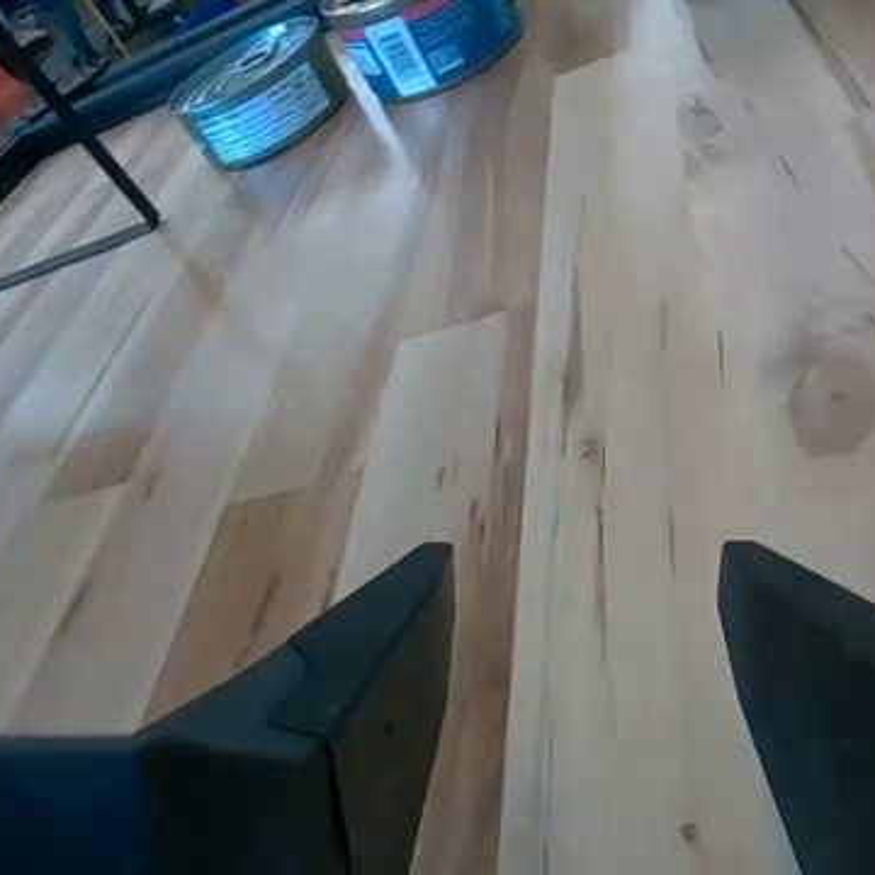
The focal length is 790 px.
Looking at the gripper, is the silver-lidded tin near (263, 93) off to its left or its right?
A) right
B) left
B) left

Given the gripper's current pointing direction, how far ahead of the fingertips is the blue-walled tin near (419, 44)?
A) 0.27 m
B) 0.38 m
A) 0.27 m

Quick one: depth of the silver-lidded tin near (263, 93)?
A) 1.07 m
B) 0.36 m
C) 0.62 m
B) 0.36 m

Lateral offset direction of the blue-walled tin near (419, 44) relative to the TCP: left or right?
A) right
B) left
B) left

